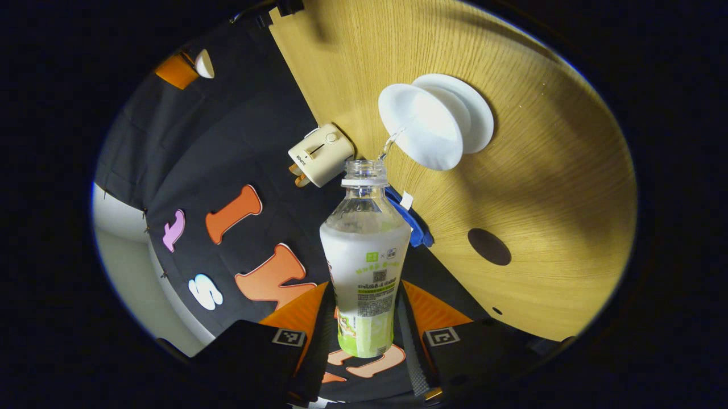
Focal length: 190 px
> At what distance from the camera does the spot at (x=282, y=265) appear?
Approximately 53.3 centimetres
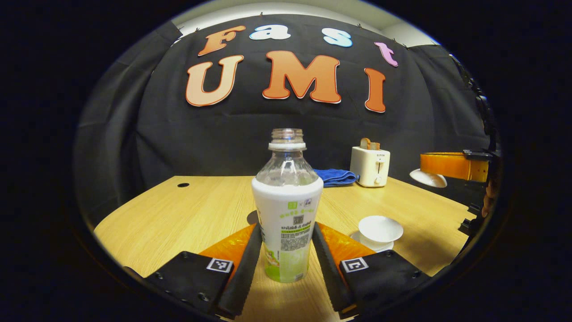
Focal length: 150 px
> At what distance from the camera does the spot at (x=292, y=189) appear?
Approximately 9.1 centimetres
